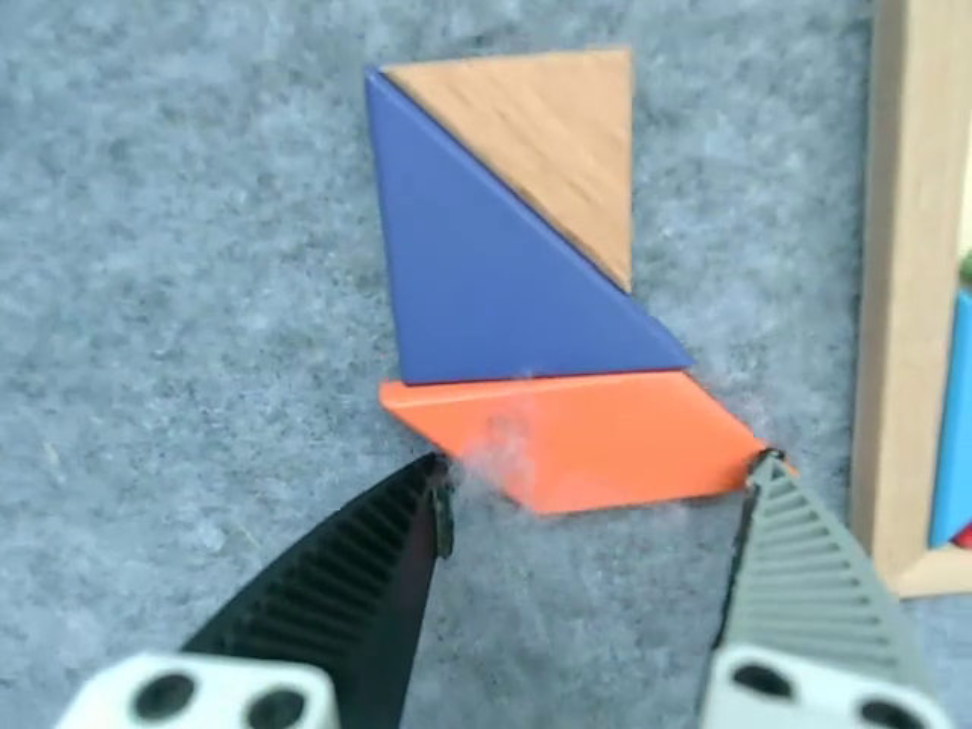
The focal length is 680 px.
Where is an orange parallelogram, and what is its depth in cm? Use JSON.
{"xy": [599, 441], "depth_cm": 11.1}
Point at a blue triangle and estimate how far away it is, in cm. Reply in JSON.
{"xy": [497, 299], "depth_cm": 10.2}
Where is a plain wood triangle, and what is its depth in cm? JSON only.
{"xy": [544, 117], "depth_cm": 9.6}
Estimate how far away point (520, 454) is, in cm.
11.2
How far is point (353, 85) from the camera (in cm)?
10.0
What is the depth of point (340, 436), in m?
0.122
